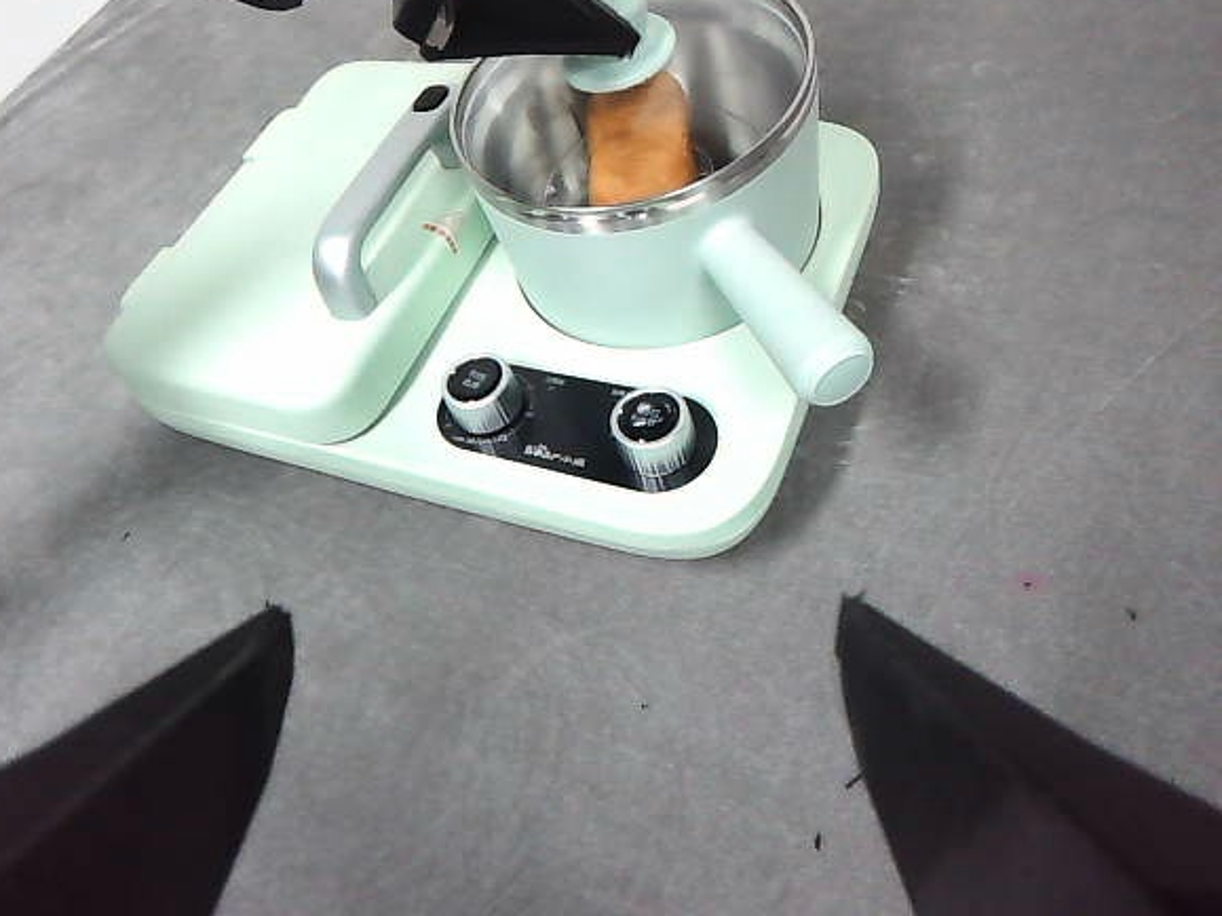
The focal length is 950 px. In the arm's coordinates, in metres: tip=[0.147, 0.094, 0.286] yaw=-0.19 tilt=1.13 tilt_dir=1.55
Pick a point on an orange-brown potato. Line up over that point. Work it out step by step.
Orange-brown potato: pixel (636, 140)
Spot straight below the gripper: below the picture
Offset right in the picture ≈ -0.008 m
Offset up in the picture ≈ 0.293 m
Picture right, in the arm's axes = (cos(yaw), sin(yaw)) = (cos(-0.19), sin(-0.19)) = (0.982, -0.189)
Picture up, in the arm's axes = (-sin(yaw), cos(yaw)) = (0.189, 0.982)
Move = offset right * picture right + offset up * picture up = -0.008 * (0.982, -0.189) + 0.293 * (0.189, 0.982) = (0.048, 0.289) m
Target = tip + move = (0.147, 0.094) + (0.048, 0.289) = (0.195, 0.383) m
Length of the move = sqrt(0.048^2 + 0.289^2) = 0.293 m
Lined up already (within 0.02 m)? 0.293 >= 0.02, so no
